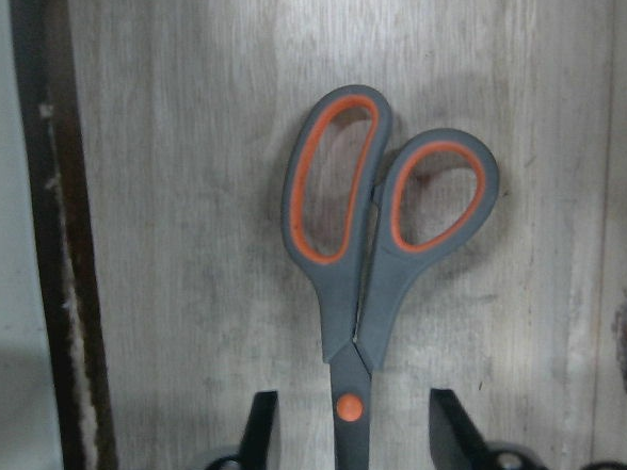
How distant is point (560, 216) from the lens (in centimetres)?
18.6

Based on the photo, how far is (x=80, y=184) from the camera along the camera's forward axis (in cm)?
13.2

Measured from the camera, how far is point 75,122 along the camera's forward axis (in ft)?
0.437

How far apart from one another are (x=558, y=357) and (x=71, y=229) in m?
0.177

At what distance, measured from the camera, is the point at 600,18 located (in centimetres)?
17.0

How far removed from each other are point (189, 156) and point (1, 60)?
8.7 centimetres

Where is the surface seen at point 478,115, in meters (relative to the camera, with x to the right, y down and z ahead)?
(0.064, -0.046, 0.191)

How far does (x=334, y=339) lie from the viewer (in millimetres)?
195

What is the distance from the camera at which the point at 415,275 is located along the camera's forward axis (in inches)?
7.57

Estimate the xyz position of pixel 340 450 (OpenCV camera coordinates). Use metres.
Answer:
(0.011, 0.086, 0.197)

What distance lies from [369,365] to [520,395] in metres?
0.066

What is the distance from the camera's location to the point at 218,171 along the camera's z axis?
201mm

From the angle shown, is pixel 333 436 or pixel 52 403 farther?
pixel 333 436

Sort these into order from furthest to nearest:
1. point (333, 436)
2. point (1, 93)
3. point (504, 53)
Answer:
point (333, 436) > point (504, 53) > point (1, 93)

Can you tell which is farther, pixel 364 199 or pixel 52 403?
pixel 364 199

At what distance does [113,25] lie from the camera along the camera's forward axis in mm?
199

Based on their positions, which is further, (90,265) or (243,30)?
(243,30)

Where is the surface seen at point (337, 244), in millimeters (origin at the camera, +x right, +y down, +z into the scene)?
(10, 4, 200)

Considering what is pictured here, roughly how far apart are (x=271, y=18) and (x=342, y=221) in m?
0.084

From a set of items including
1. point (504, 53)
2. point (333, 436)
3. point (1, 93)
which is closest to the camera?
point (1, 93)

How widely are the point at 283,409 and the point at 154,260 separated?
0.276 ft

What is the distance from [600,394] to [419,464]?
0.083m

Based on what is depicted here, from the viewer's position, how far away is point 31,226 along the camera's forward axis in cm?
12.2
